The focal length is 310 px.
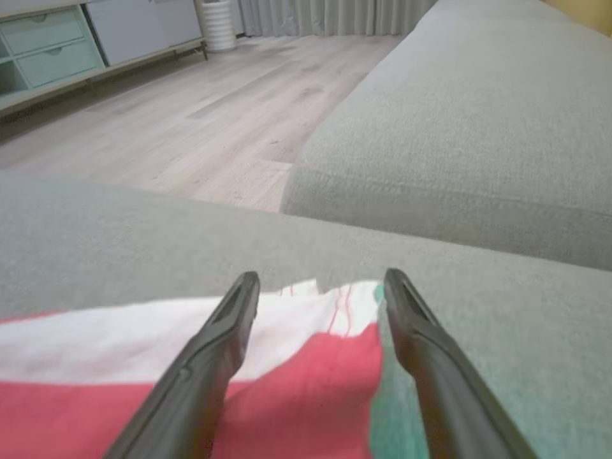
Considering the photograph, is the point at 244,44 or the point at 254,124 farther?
the point at 244,44

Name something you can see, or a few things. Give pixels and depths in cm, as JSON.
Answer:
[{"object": "floor", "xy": [195, 128], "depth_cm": 144.9}]

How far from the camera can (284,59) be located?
245.6 cm

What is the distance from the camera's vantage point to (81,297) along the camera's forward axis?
0.157m

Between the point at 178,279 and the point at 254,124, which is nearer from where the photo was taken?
the point at 178,279

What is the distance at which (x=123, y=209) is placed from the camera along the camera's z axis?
237mm

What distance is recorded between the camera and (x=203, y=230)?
205mm

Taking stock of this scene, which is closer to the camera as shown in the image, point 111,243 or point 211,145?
point 111,243

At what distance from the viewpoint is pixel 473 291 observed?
0.145 metres

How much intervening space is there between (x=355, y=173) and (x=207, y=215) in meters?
0.171

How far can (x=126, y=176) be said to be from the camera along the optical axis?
1131mm

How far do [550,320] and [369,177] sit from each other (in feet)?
0.731

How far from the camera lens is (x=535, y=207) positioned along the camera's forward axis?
269mm

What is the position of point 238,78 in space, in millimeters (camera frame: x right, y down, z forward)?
(-431, -971, 2110)

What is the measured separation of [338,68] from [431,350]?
7.535ft

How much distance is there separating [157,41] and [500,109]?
2.474m

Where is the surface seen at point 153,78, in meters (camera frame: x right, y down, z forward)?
(-1.072, -1.067, 2.317)

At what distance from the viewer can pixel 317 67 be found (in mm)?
2173
